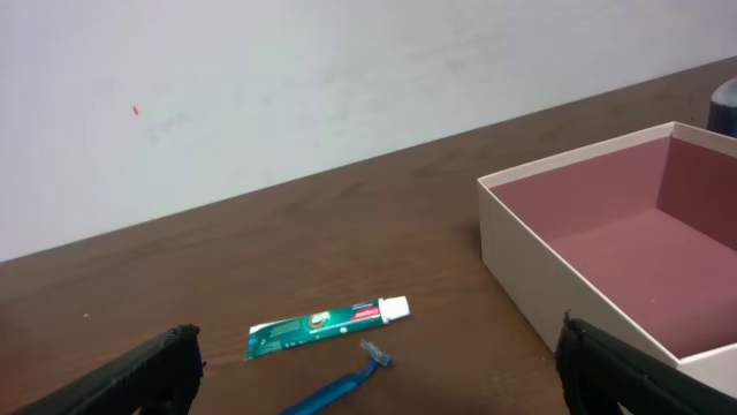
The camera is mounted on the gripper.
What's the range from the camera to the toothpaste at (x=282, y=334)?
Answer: 321 mm
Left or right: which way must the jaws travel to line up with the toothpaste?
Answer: Left
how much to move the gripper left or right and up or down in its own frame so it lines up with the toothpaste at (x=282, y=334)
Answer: Left: 76 mm, then down: 167 mm
